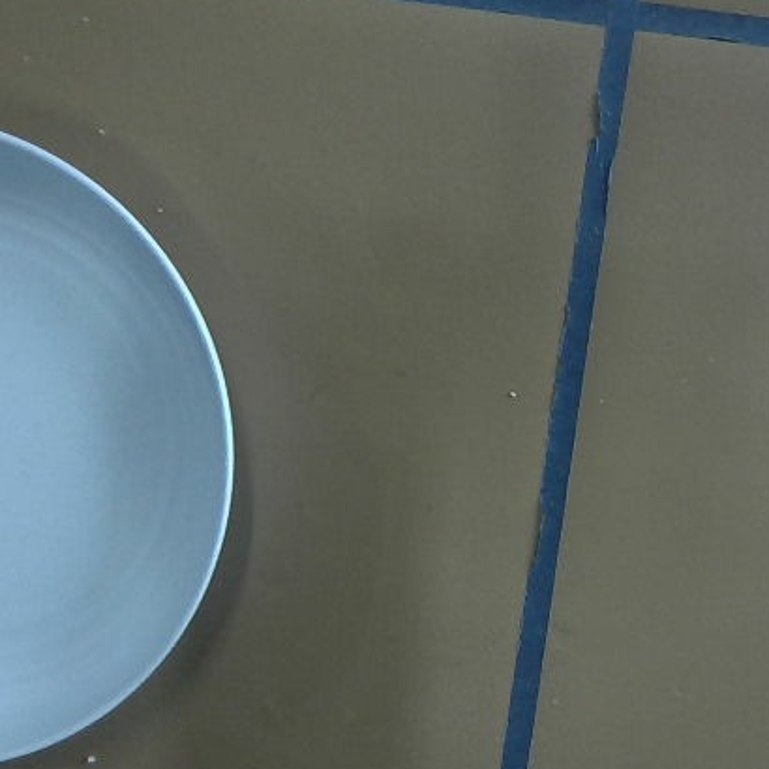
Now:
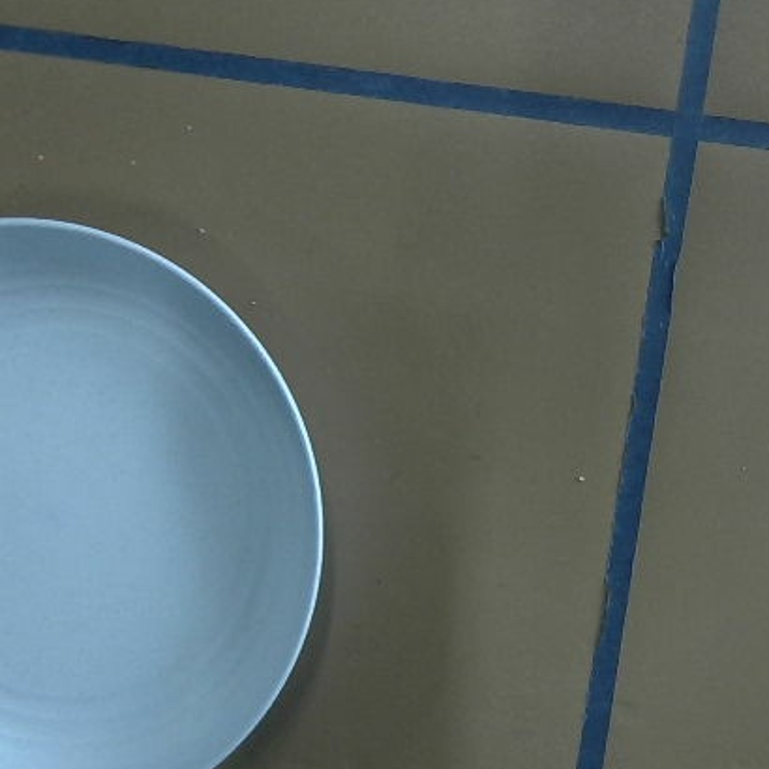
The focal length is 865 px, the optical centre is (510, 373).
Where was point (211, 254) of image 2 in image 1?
[112, 157]
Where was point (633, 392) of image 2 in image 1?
[566, 302]
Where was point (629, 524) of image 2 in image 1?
[564, 441]
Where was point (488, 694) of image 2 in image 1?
[418, 622]
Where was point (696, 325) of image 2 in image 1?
[633, 229]
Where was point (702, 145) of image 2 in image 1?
[639, 35]
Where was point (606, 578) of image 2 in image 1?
[541, 499]
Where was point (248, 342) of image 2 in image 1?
[149, 247]
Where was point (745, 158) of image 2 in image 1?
[684, 49]
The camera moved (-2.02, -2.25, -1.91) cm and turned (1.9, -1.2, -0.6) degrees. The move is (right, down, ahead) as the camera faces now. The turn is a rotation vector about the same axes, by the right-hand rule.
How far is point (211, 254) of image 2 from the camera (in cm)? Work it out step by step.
In image 1: (112, 157)
Lens distortion: small
Corrected for the turn = (112, 157) rotated by (-1.9, 1.2, 0.6) degrees = (139, 185)
Disparity in x = 139 − 211 = -72 px
Pixels from centre = 139 − 510 = -371 px
Depth = (focal length × move right − pixels from centre × move ahead) / disparity = (865 × (-2.02) − (-371) × (-1.91)) / (-72) = (-1747.3 − 708.61) / (-72) = -2455.91 / (-72) = 34.1 cm
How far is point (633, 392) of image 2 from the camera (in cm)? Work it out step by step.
In image 1: (566, 302)
Lens distortion: small
Corrected for the turn = (566, 302) rotated by (-1.9, 1.2, 0.6) degrees = (585, 331)
Disparity in y = 331 − 392 = -61 px
Pixels from centre = 331 − 373 = -42 px
Depth = (focal length × move down − pixels from centre × move ahead) / disparity = (865 × (-2.25) − (-42) × (-1.91)) / (-61) = (-1946.25 − 80.22) / (-61) = -2026.47 / (-61) = 33.2 cm
